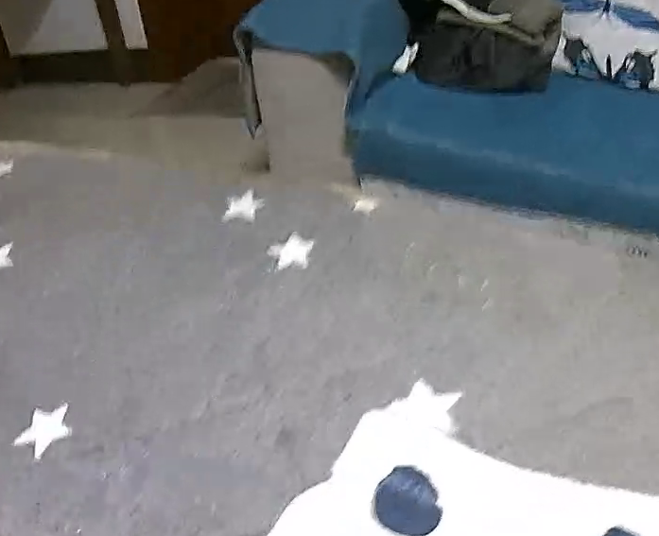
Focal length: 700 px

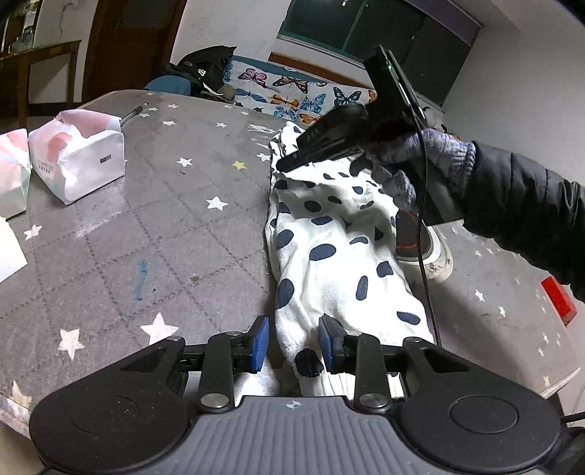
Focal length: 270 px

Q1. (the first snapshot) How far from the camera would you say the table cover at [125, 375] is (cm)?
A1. I'd say 25.6 centimetres.

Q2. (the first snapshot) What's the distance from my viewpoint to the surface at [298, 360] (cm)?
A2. Approximately 25.3 centimetres.

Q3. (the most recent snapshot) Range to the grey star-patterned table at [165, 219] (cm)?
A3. The camera is 23.7 centimetres from the grey star-patterned table at [165, 219].

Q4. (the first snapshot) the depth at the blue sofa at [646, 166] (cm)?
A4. I'd estimate 100.1 centimetres.

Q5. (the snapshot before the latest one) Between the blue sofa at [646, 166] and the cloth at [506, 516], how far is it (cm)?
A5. The distance is about 97.3 centimetres.

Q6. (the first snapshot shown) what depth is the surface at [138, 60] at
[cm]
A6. I'd estimate 252.8 centimetres.

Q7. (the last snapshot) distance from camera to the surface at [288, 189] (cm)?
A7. Around 33.1 centimetres.

